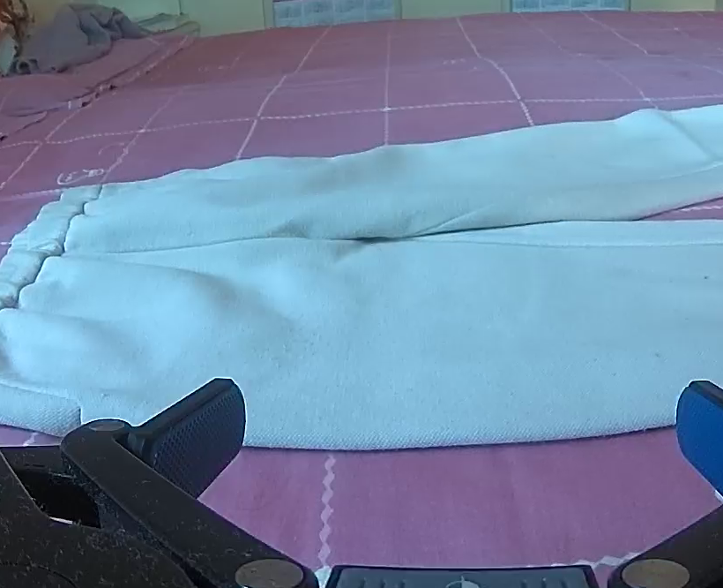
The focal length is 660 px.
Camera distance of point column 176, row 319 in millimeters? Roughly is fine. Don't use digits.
three hundred sixty-one millimetres
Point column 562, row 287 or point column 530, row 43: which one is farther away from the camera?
point column 530, row 43
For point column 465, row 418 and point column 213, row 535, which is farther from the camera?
point column 465, row 418
